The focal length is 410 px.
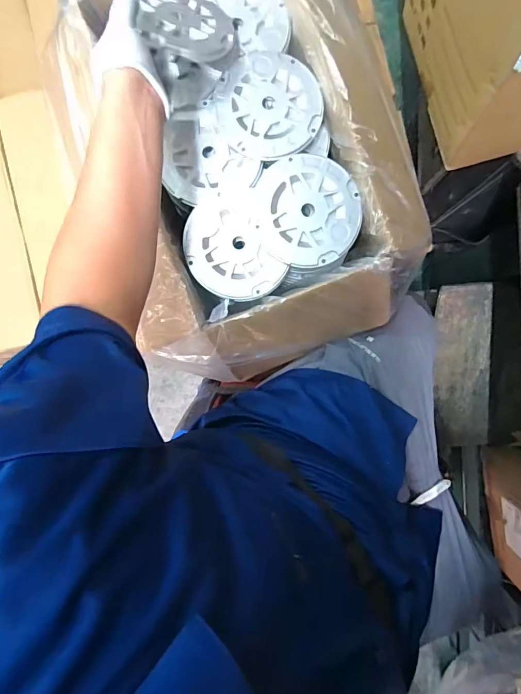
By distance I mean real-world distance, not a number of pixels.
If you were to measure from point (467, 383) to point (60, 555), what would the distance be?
3.232ft

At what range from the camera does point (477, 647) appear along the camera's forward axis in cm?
52.4

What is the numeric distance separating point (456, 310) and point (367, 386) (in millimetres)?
443

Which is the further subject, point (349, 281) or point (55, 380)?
point (349, 281)

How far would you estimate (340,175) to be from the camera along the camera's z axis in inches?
19.97

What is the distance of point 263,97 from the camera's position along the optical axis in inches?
20.20

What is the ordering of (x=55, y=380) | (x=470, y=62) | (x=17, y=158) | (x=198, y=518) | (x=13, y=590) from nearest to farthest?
(x=13, y=590)
(x=198, y=518)
(x=55, y=380)
(x=470, y=62)
(x=17, y=158)

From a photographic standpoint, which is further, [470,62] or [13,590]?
[470,62]

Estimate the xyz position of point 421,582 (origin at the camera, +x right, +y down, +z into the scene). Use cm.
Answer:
(21.8, 31.8, 54.8)

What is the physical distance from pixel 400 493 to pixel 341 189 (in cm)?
40.0

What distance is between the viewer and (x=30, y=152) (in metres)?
0.742

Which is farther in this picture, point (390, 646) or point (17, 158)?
point (17, 158)

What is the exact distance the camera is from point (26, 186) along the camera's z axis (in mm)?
747

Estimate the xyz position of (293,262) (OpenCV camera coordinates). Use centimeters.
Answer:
(4.2, -10.7, 51.4)

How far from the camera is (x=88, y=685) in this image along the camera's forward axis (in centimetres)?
14.0

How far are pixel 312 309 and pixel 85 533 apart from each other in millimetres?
395

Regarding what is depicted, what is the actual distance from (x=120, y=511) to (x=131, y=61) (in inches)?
15.43

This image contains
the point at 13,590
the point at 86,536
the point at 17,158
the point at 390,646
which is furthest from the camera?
the point at 17,158

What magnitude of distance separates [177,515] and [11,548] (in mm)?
75

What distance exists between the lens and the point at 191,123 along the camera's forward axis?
1.707 ft

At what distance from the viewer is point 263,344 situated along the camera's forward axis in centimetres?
52.4

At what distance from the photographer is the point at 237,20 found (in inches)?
20.64

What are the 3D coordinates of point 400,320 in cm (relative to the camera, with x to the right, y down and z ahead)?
(20.6, -3.9, 59.8)
